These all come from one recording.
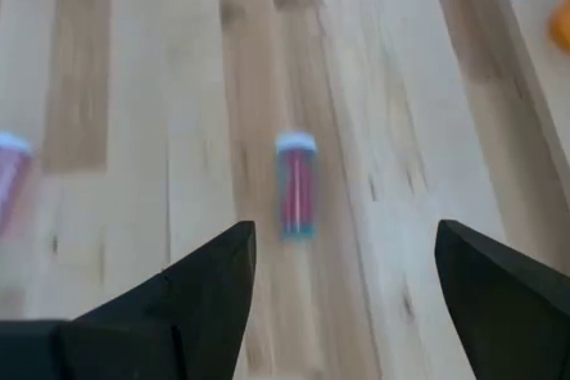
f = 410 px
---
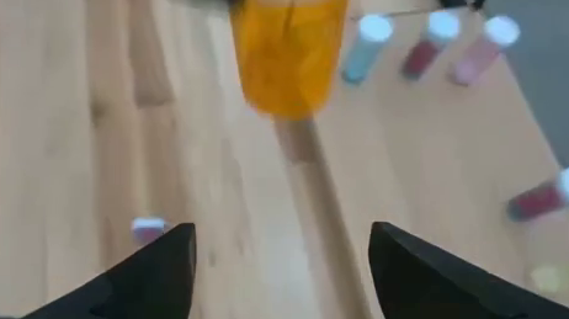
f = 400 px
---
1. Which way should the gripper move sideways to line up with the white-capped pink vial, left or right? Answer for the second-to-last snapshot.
left
